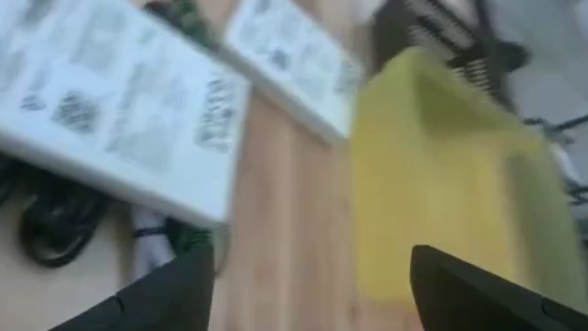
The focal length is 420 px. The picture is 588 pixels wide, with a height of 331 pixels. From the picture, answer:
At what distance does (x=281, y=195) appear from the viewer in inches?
10.87

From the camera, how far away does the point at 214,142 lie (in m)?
0.20

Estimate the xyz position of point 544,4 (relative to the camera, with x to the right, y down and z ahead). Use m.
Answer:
(2.095, -1.345, 3.651)

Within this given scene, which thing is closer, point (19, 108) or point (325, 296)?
point (19, 108)

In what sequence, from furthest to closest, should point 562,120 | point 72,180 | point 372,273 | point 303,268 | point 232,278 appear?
point 562,120 > point 372,273 > point 303,268 > point 232,278 > point 72,180

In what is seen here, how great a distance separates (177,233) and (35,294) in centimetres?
6.5

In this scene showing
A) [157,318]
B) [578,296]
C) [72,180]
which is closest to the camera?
[157,318]

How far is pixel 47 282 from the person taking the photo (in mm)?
170

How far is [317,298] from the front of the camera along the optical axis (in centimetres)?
26.6

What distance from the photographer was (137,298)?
7.1 cm

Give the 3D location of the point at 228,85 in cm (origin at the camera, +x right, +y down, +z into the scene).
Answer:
(-3.4, -4.1, 22.0)

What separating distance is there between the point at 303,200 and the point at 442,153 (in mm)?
211

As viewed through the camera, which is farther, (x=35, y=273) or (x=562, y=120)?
(x=562, y=120)

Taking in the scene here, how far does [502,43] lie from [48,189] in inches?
24.40

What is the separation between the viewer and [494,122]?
0.40m

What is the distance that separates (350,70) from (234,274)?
19.7 cm

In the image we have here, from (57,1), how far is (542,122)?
3.42 meters

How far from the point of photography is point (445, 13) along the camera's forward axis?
43.7 cm

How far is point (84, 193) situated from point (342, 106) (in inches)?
8.09

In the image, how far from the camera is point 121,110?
16.9 cm

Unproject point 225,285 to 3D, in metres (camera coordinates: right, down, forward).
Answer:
(-0.038, 0.066, 0.226)

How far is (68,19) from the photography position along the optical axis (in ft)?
0.54

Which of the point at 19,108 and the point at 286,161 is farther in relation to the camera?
the point at 286,161
